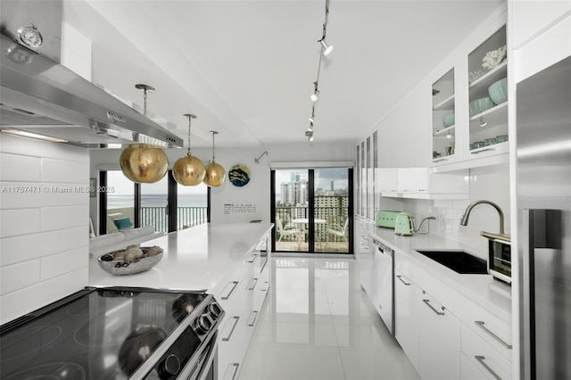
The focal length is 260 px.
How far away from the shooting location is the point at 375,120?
3.93m

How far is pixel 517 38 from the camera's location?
39.6 inches

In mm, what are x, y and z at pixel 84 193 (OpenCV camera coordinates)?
(-1031, 16, 1333)

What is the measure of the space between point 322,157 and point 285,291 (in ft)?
10.3

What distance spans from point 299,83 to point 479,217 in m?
2.02

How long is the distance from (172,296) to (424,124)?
7.99 ft

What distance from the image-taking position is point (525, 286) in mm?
899

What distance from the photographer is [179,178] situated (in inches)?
103

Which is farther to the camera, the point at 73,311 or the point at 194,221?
the point at 194,221

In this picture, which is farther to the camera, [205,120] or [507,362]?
[205,120]

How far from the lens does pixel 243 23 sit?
168 centimetres

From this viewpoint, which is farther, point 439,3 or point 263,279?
point 263,279

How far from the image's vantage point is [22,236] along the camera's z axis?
1032 mm

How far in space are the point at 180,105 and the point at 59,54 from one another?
151 cm

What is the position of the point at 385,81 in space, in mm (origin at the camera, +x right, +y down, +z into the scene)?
(992, -1072, 2572)

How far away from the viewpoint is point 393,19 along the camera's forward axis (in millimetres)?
1625

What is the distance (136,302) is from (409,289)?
6.10 feet

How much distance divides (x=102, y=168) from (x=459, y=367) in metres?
7.29

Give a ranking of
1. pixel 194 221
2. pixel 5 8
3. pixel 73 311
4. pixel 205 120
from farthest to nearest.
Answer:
pixel 194 221 > pixel 205 120 > pixel 73 311 > pixel 5 8

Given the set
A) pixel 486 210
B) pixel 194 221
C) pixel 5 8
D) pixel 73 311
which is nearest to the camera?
pixel 5 8

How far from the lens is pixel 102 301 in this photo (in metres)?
1.17

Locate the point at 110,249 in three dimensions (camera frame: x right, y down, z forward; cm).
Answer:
(-164, 56, 244)

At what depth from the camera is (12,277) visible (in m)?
0.98
